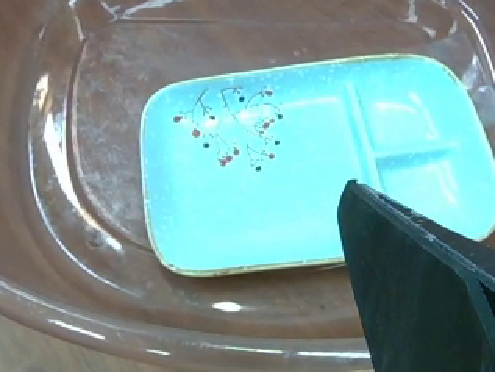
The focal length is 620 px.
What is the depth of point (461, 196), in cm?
37.9
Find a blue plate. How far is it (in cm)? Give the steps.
Position in the image: (250, 153)
Edges: (145, 188), (486, 140)
Apparent size = sqrt((486 - 145)**2 + (188 - 140)**2) = 344 px
Real size ~ 22.0 cm
Distance from the camera = focal length * real size / apparent size = 620 * 22.0 / 344 = 39.7 cm
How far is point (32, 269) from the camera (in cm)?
40.1
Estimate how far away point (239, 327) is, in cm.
37.4
